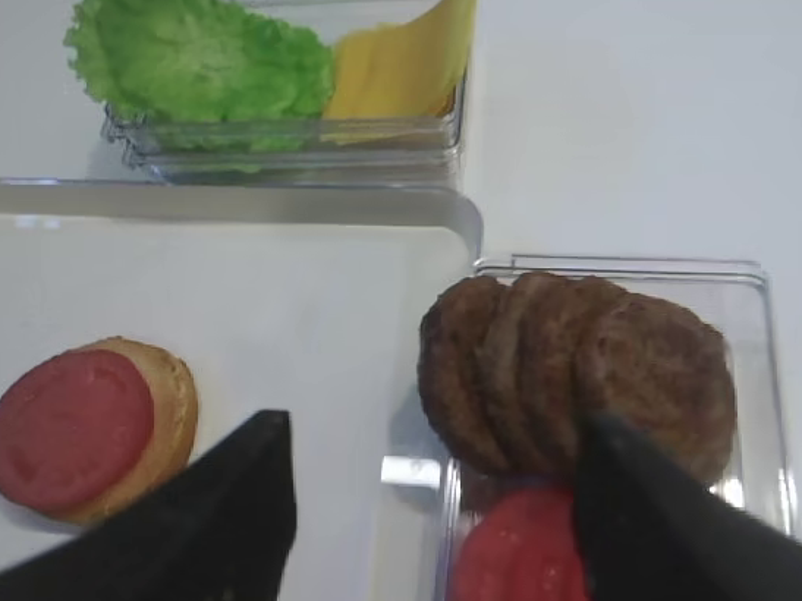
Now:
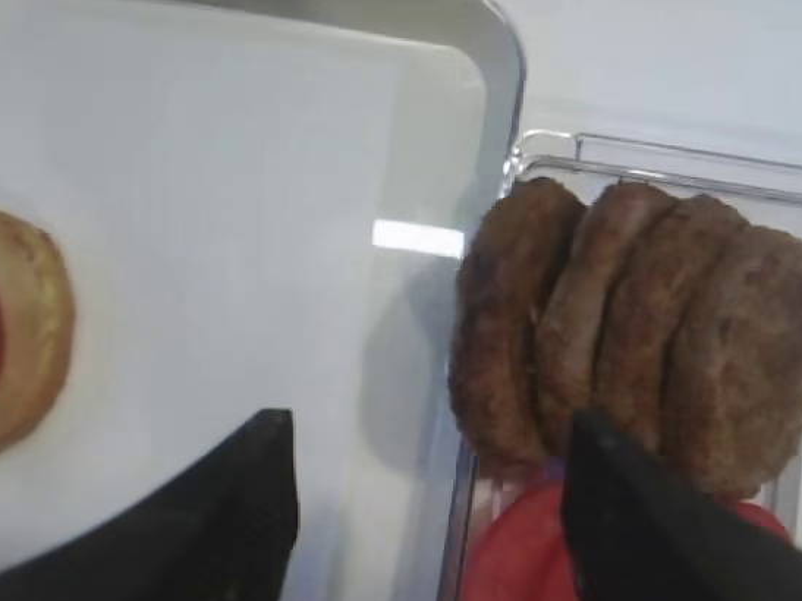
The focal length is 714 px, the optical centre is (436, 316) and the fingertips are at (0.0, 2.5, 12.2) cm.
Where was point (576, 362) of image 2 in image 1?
[506, 376]
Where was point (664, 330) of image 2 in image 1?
[564, 351]
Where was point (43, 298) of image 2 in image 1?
[178, 395]
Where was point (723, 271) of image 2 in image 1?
[604, 315]
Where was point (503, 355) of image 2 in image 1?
[452, 370]
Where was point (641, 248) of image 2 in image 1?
[540, 302]
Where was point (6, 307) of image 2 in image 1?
[155, 400]
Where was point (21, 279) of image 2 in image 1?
[166, 383]
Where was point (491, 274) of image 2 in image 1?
[438, 319]
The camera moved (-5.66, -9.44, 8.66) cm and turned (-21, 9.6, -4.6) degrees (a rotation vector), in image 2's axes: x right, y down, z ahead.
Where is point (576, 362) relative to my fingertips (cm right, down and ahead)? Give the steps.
In image 1: (506, 376)
Lens distortion: small
Without the rotation = (506, 376) rotated by (21, -9.6, 4.6) degrees = (391, 109)
Shift in y = 109 - 362 = -253 px
Pixels from centre = 109 - 316 = -207 px
Depth = (focal length · move down - pixels from centre · move ahead) / shift = (714 · (-9.44) - (-207) · 8.66) / (-253) = (-6740.16 - (-1792.62)) / (-253) = -4947.54 / (-253) = 19.6 cm
Right of the camera = (x - centre x) · depth / focal length = (576 - 436) · 19.6 / 714 = 3.8 cm
Down from the camera = (y - centre y) · depth / focal length = (362 - 316) · 19.6 / 714 = 1.3 cm
From the fingertips = (right, down, depth) - fingertips = (3.8, 1.3, 19.6) - (0.0, 2.5, 12.2) = (3.8, -1.2, 7.4) cm
Would the fingertips close on that exact spot? no
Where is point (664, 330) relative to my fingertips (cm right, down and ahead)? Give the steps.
In image 1: (564, 351)
Lens distortion: small
Without the rotation = (564, 351) rotated by (21, -9.6, 4.6) degrees = (453, 88)
Shift in y = 88 - 330 = -242 px
Pixels from centre = 88 - 316 = -228 px
Depth = (focal length · move down - pixels from centre · move ahead) / shift = (714 · (-9.44) - (-228) · 8.66) / (-242) = (-6740.16 - (-1974.48)) / (-242) = -4765.68 / (-242) = 19.7 cm
Right of the camera = (x - centre x) · depth / focal length = (664 - 436) · 19.7 / 714 = 6.3 cm
Down from the camera = (y - centre y) · depth / focal length = (330 - 316) · 19.7 / 714 = 0.4 cm
From the fingertips = (right, down, depth) - fingertips = (6.3, 0.4, 19.7) - (0.0, 2.5, 12.2) = (6.3, -2.1, 7.5) cm
Would the fingertips close on that exact spot? no
